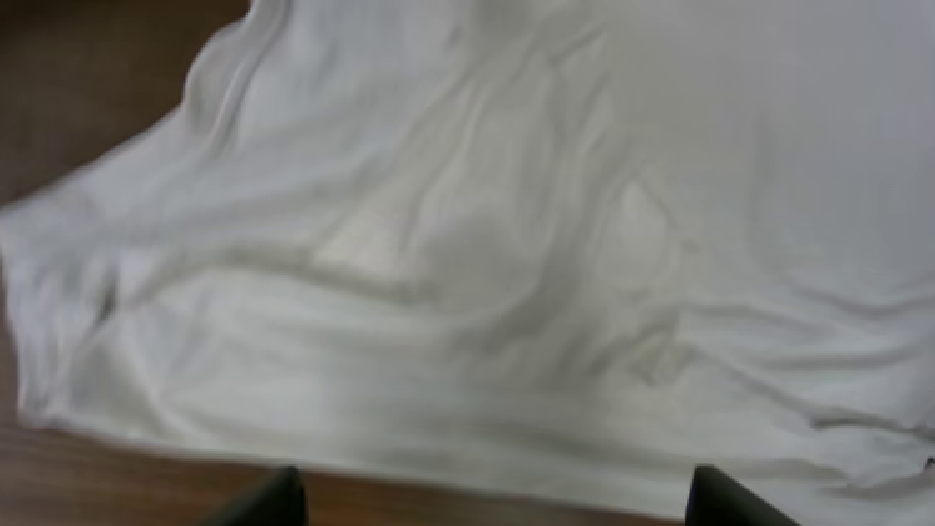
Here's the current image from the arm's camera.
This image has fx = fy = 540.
* **distance, fingertips to the white fabric near column 539, row 248:** 169 mm
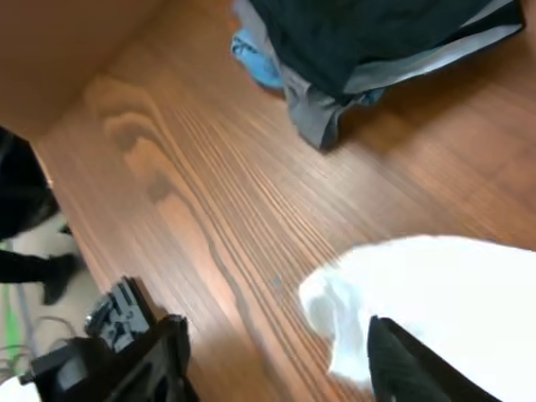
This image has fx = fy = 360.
* **distance, fingertips to the white fabric near column 523, row 314:** 330 mm
